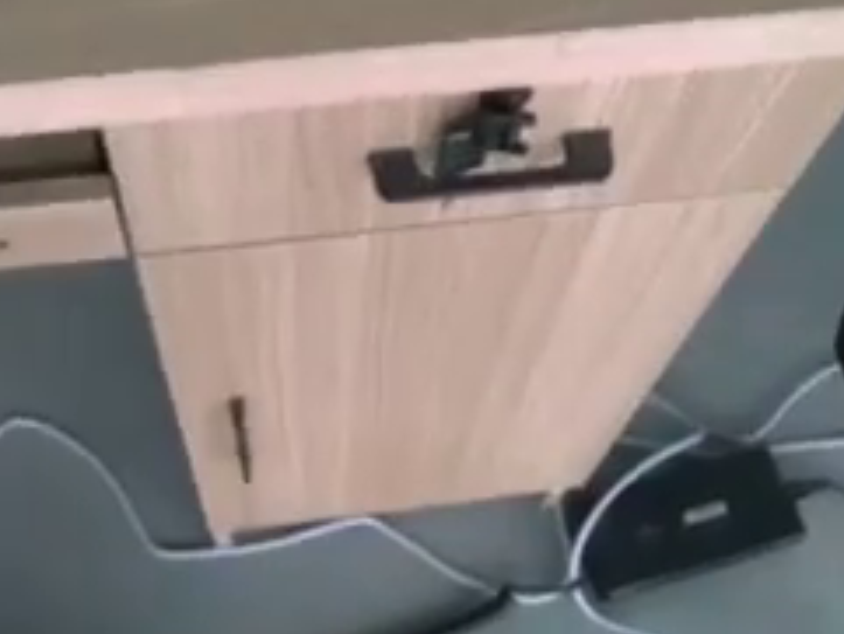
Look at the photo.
If this photo were printed and then turned round through a full circle, which side would the power adapter be on, right or left?
=> right
If you stood behind the camera looking the way it points, which hand would be on the side of the power adapter: left or right?
=> right
